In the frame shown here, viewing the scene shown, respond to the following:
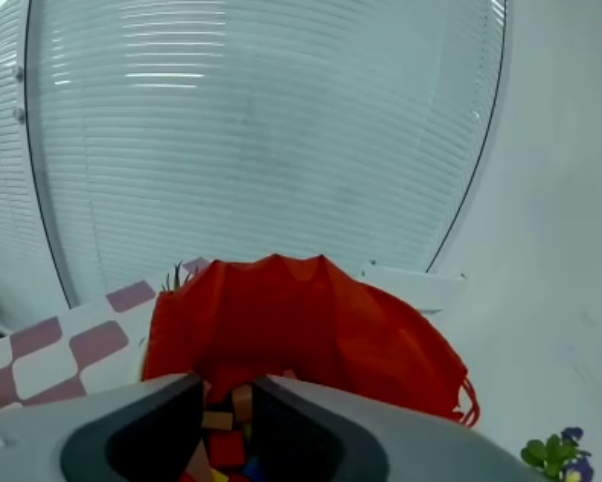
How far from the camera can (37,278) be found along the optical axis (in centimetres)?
44.2

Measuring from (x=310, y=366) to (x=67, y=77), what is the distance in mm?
709

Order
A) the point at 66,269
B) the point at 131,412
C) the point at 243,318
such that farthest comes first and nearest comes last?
the point at 66,269, the point at 243,318, the point at 131,412

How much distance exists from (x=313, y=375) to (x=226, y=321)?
0.094m

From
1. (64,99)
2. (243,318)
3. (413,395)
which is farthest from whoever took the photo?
(64,99)

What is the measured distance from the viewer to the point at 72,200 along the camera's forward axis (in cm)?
40.3

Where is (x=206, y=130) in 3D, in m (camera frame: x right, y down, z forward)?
(-0.179, -0.231, 0.422)

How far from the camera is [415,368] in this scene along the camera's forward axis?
13.6cm

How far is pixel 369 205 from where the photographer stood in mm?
552

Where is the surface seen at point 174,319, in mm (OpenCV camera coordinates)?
(-72, 46, 115)

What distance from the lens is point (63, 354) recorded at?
0.177 m

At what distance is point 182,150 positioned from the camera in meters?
0.426

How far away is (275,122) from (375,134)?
0.211 meters

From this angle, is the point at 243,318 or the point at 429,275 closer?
the point at 243,318

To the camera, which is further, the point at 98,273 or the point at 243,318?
the point at 98,273

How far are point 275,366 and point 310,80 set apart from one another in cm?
48.7

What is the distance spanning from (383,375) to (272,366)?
96mm

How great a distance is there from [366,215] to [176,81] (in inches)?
19.75

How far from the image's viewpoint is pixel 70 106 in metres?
0.316

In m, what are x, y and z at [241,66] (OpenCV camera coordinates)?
(-0.092, -0.340, 0.385)

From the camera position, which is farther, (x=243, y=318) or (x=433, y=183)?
(x=433, y=183)

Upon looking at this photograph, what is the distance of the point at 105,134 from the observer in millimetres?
369

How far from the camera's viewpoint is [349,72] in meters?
0.426
